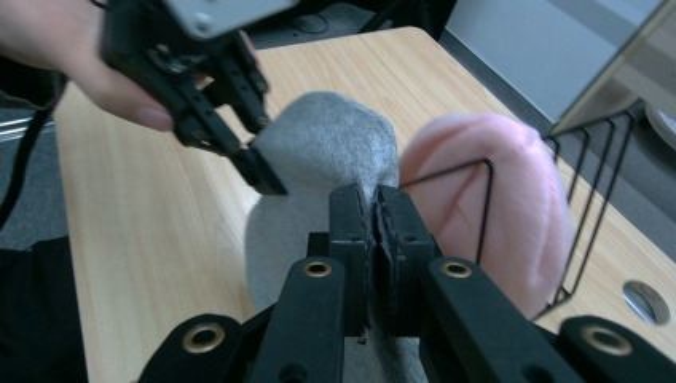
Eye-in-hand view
- Depth estimate for pixel (421, 173), please. Report lengths in meters.
- 0.271 m
- Next: pixel (149, 311) or pixel (609, 238), which is closer to the camera?
- pixel (149, 311)
- How far back from the lens is pixel (388, 23) in meters?
- 1.656 m
- in the picture how much farther away pixel (514, 86) is than pixel (302, 72)
Report lengths in meters.
- 0.977 m
- What distance separates pixel (302, 72) from pixel (421, 173) in meters?
- 0.325 m
- does pixel (289, 19) exceed 2.6 m in distance from the camera
Answer yes or no.
- no
